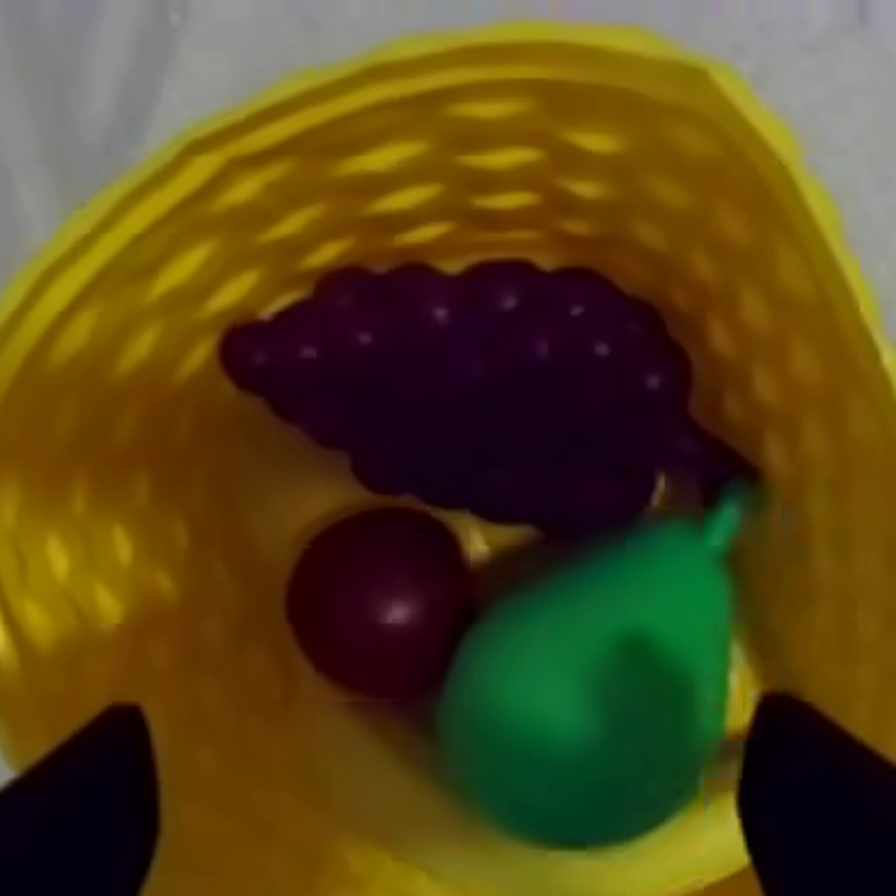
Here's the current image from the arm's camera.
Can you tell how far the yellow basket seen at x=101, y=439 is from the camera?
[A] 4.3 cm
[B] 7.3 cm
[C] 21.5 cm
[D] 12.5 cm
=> C
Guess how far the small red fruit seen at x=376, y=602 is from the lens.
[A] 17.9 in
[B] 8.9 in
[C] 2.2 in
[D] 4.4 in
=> B
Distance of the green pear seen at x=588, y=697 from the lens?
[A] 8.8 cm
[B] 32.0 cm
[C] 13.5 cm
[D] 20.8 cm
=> D
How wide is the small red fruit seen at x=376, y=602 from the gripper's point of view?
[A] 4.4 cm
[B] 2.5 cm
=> A
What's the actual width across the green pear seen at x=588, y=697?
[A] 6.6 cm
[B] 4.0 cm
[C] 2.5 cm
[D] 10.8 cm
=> A
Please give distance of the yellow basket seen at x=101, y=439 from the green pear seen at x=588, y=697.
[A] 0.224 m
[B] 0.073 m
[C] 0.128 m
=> C
